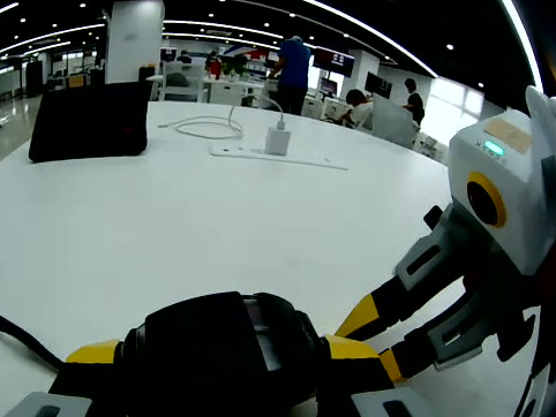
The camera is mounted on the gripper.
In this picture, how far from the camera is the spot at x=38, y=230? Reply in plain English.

Measured from the camera, the spot at x=38, y=230 is 16 cm away.

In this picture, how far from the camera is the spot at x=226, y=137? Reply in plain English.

Measured from the camera, the spot at x=226, y=137 is 52 cm away.

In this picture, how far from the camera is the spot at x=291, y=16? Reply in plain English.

Measured from the camera, the spot at x=291, y=16 is 467 cm away.

